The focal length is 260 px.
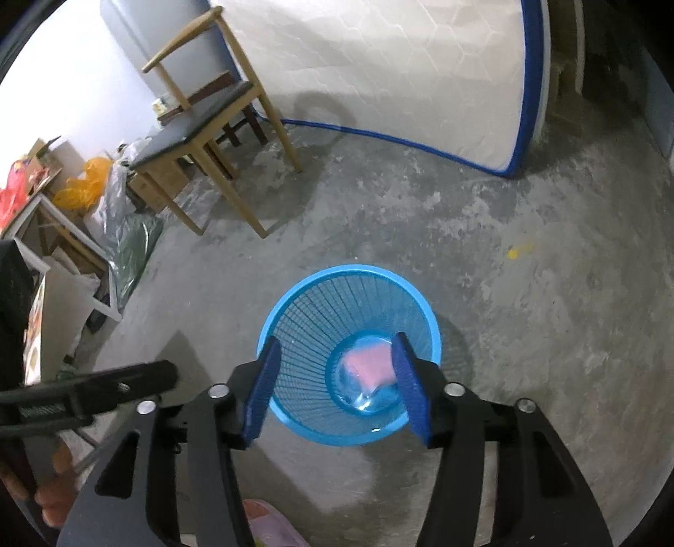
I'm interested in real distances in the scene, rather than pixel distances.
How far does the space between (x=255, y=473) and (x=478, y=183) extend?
0.971 metres

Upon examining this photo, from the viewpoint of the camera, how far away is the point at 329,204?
2.572 ft

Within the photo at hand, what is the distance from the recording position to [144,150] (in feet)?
1.985

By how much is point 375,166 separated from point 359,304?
1.866 feet

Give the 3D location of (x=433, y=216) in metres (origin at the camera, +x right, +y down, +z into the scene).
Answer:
(0.265, -0.163, 0.643)

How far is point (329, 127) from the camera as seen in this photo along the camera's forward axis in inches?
40.52

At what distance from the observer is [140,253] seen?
0.977m

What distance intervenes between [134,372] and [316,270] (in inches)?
22.73

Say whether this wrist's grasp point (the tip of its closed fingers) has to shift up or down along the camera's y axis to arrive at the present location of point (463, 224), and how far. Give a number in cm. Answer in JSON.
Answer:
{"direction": "up", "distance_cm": 17.6}

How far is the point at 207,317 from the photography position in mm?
715

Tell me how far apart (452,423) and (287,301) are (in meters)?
0.345

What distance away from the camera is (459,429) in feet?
0.187

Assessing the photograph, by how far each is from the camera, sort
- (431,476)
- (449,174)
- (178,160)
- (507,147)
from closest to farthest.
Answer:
1. (431,476)
2. (507,147)
3. (449,174)
4. (178,160)

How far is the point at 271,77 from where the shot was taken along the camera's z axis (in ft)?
3.155

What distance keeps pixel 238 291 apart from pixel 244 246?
0.556 feet

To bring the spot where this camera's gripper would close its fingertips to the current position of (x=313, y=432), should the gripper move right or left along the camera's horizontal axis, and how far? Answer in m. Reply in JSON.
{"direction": "left", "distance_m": 0.027}

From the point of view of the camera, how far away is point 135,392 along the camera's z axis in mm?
96

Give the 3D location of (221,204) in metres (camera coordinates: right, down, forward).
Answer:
(-0.477, -0.313, 0.999)

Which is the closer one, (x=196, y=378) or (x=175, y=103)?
(x=196, y=378)

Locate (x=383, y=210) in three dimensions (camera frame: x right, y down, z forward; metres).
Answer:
(0.138, -0.190, 0.707)

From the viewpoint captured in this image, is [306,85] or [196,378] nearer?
[196,378]

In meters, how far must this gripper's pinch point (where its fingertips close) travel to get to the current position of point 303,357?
0.343

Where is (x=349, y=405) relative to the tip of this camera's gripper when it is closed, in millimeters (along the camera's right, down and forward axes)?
(29, 216, 341)

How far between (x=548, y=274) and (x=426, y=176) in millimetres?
460

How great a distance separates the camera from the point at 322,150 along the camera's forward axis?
960mm

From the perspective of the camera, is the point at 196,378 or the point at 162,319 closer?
the point at 196,378

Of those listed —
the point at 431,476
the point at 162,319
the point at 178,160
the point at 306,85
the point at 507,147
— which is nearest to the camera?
the point at 431,476
